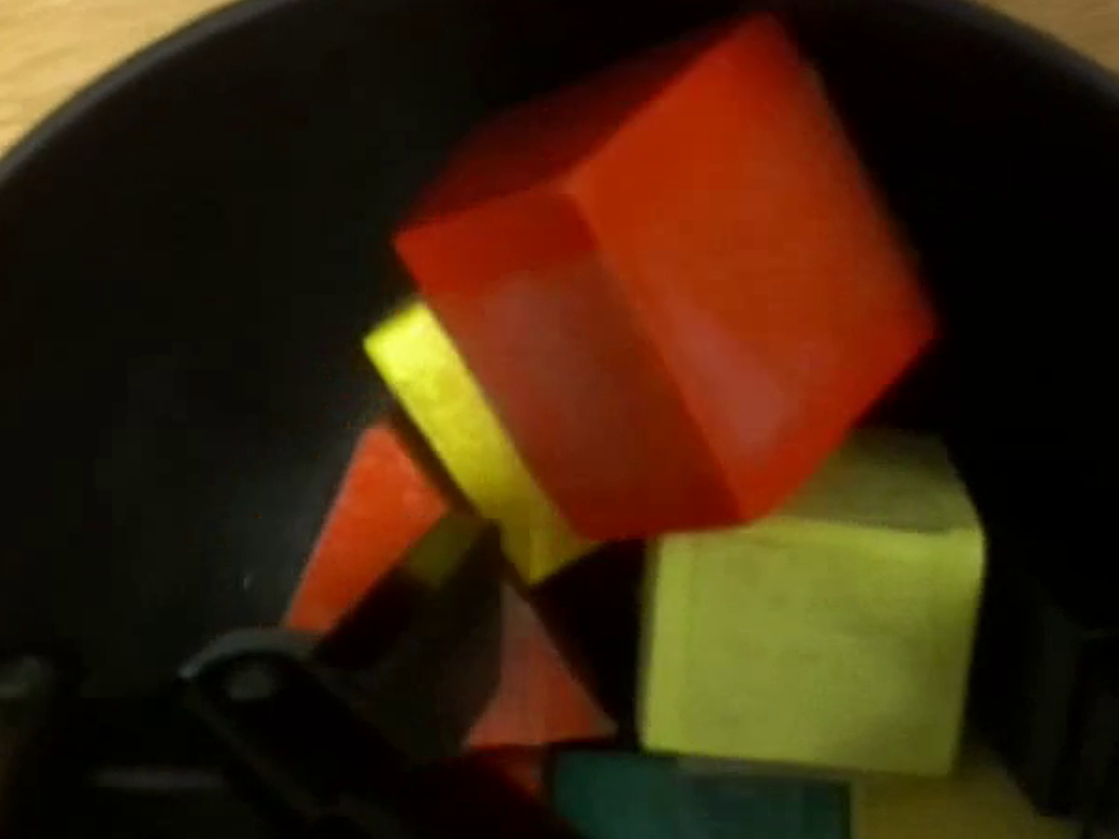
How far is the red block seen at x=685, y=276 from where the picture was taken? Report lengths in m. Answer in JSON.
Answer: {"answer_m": 0.125}
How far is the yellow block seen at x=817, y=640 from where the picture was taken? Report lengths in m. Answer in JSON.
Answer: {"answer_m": 0.145}
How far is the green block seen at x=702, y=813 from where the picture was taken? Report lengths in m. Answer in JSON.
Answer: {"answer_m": 0.158}
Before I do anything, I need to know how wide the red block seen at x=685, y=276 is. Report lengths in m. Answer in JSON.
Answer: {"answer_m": 0.044}
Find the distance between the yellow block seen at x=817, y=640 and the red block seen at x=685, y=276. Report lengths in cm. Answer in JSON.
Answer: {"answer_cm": 4.5}
